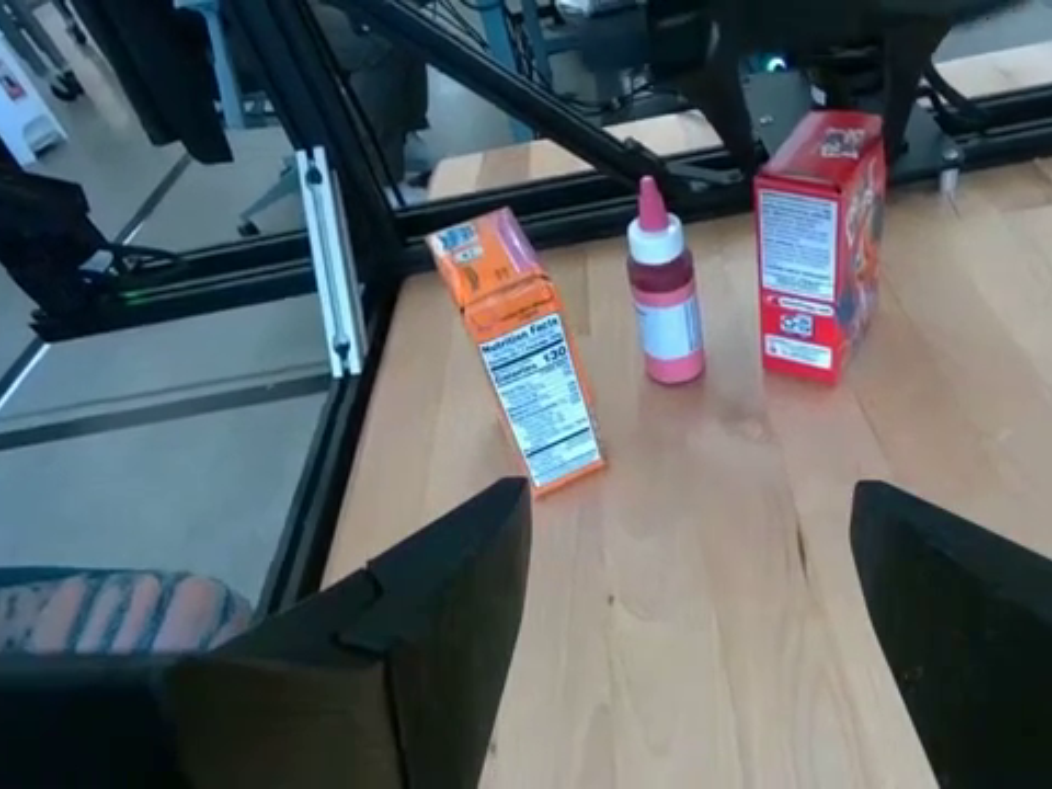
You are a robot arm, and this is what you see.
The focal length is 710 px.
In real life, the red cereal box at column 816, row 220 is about 0.14 m long.
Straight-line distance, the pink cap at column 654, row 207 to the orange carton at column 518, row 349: 0.10 m.
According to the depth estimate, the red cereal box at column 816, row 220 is 0.32 m from the camera.
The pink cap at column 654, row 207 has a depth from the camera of 0.34 m.
